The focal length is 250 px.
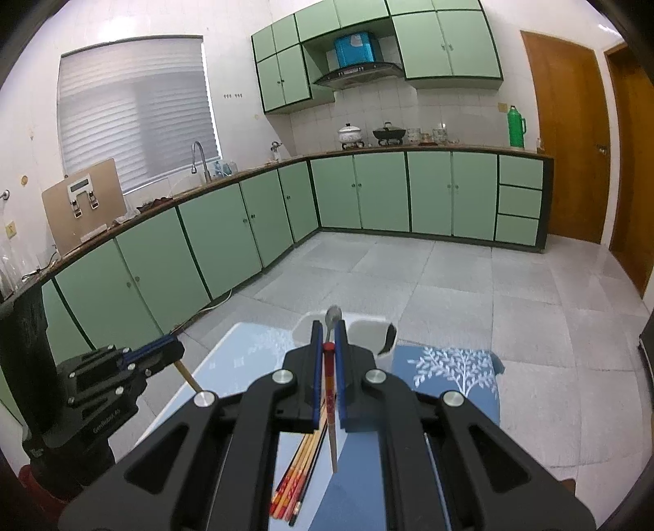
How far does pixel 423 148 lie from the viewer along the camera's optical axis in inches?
64.39

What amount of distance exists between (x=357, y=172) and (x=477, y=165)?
3.285 ft

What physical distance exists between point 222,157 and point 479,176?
2163 mm

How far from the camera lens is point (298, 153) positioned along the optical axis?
281.6 centimetres

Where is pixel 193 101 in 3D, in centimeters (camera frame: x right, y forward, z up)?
(-117.5, 160.2, 144.8)

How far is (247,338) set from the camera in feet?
1.764

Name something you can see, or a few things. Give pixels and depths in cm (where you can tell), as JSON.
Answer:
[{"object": "red-and-yellow chopstick", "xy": [330, 400]}, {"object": "blue mat", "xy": [454, 376], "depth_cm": 35.9}]

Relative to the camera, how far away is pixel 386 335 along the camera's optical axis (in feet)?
1.142

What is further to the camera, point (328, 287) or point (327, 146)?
point (327, 146)

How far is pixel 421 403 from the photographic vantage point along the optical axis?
2.77 inches

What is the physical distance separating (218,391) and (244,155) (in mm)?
2330

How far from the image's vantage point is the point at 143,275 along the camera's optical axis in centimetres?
112.7

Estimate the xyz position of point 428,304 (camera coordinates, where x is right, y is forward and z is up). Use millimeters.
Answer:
(555, 1294, -208)

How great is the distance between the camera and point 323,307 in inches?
56.88

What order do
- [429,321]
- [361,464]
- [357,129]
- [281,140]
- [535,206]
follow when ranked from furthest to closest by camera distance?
[281,140]
[357,129]
[535,206]
[429,321]
[361,464]

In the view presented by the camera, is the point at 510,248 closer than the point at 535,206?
No

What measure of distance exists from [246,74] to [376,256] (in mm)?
2288

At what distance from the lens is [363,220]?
7.357 ft
